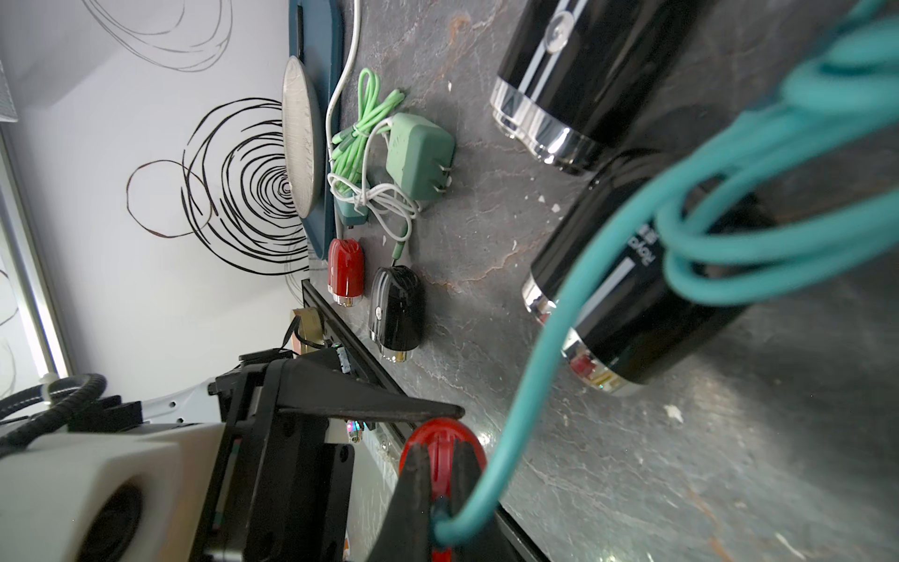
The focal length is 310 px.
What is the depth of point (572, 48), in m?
0.10
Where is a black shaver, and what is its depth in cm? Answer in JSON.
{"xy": [591, 53], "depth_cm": 9.5}
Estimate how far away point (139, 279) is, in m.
0.55
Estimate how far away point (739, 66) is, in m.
0.09
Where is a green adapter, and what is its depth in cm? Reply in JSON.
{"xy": [423, 145], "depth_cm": 19.1}
